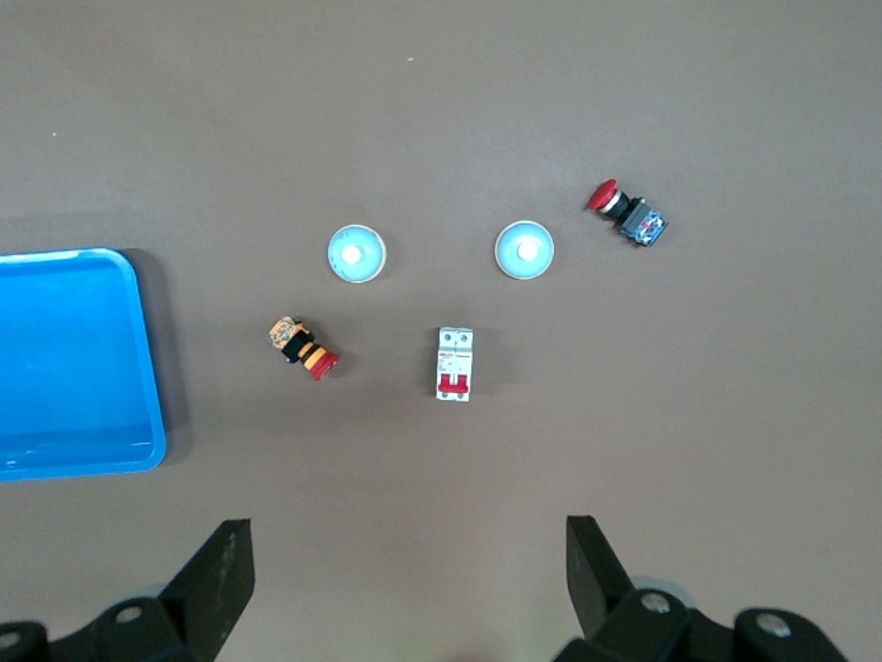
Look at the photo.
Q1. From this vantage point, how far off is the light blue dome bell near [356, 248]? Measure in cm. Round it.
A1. Maybe 56 cm.

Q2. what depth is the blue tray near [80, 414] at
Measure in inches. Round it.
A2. Close to 25 in.

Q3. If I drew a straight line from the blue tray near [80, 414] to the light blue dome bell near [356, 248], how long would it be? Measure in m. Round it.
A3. ~0.41 m

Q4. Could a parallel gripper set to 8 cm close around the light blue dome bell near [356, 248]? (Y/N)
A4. Y

